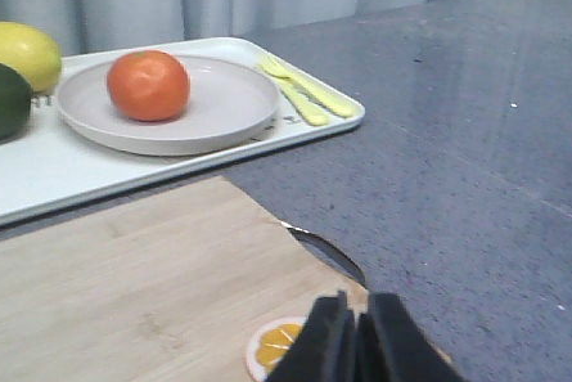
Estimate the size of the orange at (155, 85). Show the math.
Actual span: about 6.9 cm
Opposite edges: (107, 85), (189, 85)
Span in the image = 189 - 107 = 82 px
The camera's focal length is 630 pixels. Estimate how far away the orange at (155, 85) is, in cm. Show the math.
Depth = focal length * actual span / span in the image = 630 * 6.9 / 82 = 53.0 cm
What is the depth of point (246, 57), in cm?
75.3
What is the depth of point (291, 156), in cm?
56.5
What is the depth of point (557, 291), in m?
0.432
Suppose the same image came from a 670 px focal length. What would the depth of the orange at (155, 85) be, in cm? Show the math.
Depth = focal length * actual span / span in the image = 670 * 6.9 / 82 = 56.4 cm
